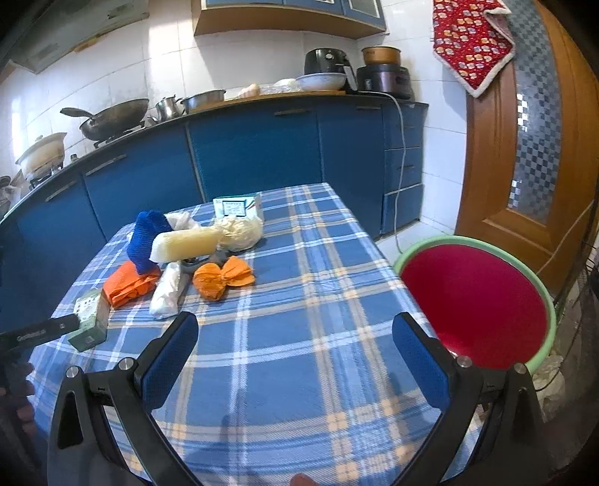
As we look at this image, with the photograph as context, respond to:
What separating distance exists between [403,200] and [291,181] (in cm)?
73.8

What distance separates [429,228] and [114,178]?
5.308 ft

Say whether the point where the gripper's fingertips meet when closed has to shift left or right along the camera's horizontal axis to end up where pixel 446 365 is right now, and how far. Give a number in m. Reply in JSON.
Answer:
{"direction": "right", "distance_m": 0.051}

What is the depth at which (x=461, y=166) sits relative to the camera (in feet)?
3.229

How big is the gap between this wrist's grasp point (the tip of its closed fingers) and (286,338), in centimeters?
6.8

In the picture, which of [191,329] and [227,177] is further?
[227,177]

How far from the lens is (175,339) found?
0.270ft

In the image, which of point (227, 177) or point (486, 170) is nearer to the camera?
point (227, 177)

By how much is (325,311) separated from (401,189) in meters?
1.187

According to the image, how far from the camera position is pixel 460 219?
1.052m

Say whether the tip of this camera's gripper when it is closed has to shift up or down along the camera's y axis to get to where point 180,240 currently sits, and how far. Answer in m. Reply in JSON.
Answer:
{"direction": "up", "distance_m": 0.044}

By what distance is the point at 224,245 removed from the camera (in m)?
0.291

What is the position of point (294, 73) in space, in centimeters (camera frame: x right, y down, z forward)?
(-1.6, -101.9, 107.0)

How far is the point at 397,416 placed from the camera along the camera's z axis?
0.109m

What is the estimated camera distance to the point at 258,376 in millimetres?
154

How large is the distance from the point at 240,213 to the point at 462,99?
1.264 m

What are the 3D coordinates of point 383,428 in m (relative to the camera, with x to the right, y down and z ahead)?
(0.055, 0.116, 0.105)

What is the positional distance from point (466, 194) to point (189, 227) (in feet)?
4.169

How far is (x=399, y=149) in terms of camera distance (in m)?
1.039

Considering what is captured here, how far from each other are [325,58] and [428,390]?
4.020ft

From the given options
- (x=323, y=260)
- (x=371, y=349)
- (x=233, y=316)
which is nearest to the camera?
(x=371, y=349)

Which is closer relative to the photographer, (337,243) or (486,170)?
(337,243)

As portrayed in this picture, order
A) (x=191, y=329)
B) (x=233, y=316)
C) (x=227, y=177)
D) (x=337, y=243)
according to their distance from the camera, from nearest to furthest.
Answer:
(x=191, y=329) < (x=233, y=316) < (x=337, y=243) < (x=227, y=177)

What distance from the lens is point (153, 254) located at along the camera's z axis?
23.5 centimetres

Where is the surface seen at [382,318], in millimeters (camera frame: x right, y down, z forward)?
(74, 62, 183)

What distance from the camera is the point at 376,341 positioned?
16.5cm

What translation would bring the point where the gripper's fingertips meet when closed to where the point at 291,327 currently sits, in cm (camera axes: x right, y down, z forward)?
(-0.6, 3.3, 6.3)
